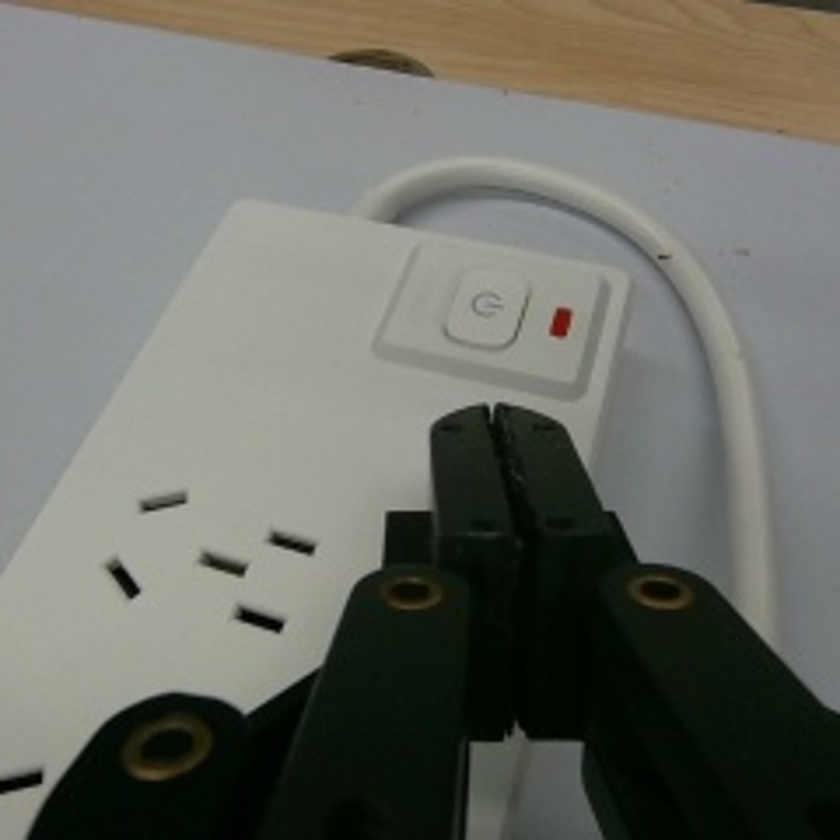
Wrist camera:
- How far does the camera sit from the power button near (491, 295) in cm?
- 14.3 centimetres
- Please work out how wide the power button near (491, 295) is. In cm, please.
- 1.3 centimetres
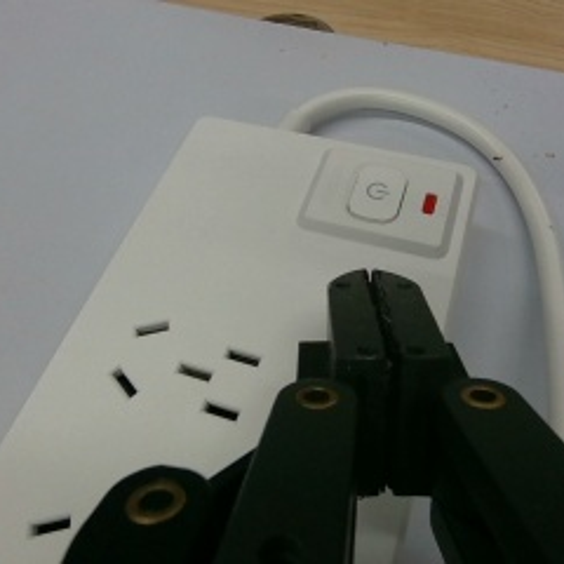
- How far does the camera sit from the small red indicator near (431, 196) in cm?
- 13.5 centimetres
